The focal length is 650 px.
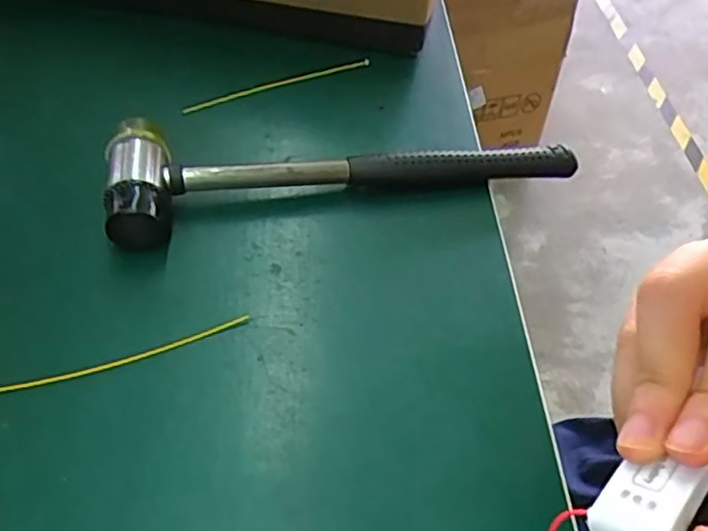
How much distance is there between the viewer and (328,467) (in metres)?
0.25

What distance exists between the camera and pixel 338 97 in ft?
1.37

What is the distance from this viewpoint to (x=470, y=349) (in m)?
0.29

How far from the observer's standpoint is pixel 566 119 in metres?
1.64

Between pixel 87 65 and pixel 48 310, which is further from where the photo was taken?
pixel 87 65

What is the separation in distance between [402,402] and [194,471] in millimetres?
88

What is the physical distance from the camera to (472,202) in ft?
1.17

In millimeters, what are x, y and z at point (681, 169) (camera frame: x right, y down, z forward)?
(824, -242, 1590)

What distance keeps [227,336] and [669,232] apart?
1374 mm

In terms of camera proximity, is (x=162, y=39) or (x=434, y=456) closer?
(x=434, y=456)

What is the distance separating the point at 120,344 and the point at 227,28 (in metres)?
0.27

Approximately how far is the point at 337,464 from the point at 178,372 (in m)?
0.08

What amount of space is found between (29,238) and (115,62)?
7.86 inches

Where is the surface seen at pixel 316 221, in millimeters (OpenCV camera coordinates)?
(-20, -24, 346)

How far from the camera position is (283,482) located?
0.25 metres

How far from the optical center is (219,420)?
0.27 metres

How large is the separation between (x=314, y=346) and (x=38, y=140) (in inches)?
11.81

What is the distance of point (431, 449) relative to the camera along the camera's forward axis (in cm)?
26.1

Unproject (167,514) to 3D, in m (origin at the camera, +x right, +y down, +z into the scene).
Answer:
(-0.068, 0.091, 0.240)

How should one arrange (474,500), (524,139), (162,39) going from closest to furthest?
(474,500) → (162,39) → (524,139)

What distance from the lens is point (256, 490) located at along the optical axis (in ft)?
0.81

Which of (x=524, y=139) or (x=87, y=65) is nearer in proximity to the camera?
(x=87, y=65)

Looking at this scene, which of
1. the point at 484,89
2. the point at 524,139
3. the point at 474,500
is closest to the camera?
the point at 474,500
